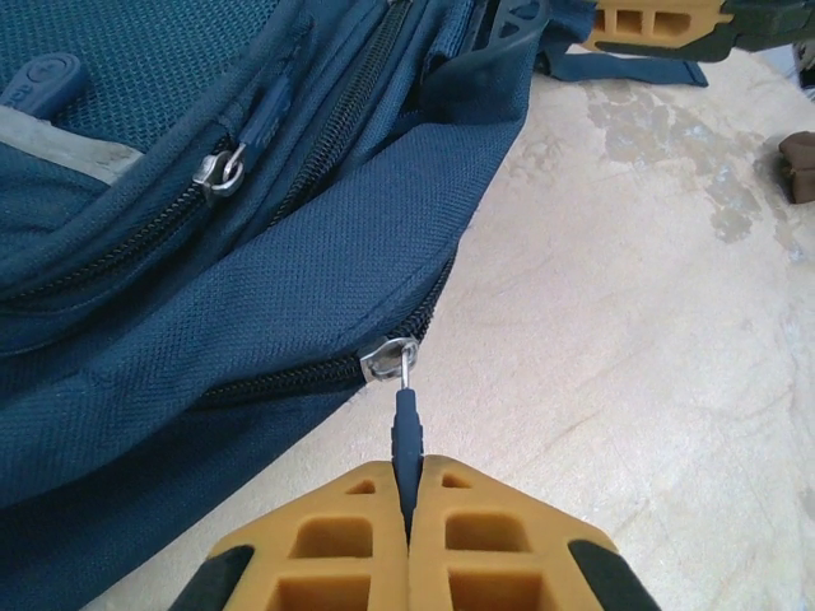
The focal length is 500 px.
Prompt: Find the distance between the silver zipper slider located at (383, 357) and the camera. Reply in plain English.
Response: 109 mm, roughly.

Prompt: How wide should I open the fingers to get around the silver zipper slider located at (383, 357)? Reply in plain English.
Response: About 13 mm across.

